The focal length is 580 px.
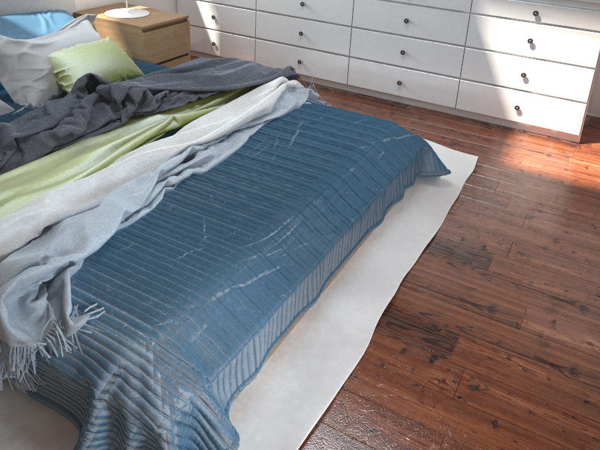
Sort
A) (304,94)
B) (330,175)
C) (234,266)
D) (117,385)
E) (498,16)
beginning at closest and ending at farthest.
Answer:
(117,385) < (234,266) < (330,175) < (304,94) < (498,16)

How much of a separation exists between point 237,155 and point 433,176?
1.09m

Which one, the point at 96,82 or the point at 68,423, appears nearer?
the point at 68,423

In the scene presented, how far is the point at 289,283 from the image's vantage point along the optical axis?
1.87m

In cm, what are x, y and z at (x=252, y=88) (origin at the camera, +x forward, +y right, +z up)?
(297, -25, 71)

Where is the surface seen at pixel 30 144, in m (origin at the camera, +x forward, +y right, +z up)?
(2.21, -1.02, 0.30)

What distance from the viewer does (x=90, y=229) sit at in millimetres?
1761

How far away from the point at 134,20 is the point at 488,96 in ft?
7.43

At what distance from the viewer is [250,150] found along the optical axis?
8.05ft

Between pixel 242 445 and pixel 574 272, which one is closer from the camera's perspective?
pixel 242 445

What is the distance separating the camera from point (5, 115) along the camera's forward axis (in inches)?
104

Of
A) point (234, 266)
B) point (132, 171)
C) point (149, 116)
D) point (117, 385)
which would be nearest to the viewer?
point (117, 385)

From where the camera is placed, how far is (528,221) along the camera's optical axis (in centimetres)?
266

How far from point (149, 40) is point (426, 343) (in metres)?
2.45

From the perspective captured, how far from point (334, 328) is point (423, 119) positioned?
203cm

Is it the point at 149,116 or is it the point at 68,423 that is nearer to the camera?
the point at 68,423

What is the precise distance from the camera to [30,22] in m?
3.15

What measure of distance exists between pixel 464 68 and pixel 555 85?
21.2 inches

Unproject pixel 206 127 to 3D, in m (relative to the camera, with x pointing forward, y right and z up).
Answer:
(2.50, -0.41, 0.42)

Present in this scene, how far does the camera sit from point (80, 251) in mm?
1692

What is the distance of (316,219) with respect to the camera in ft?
6.90

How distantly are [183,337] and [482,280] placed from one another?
48.1 inches

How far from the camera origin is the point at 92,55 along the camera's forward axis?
114 inches
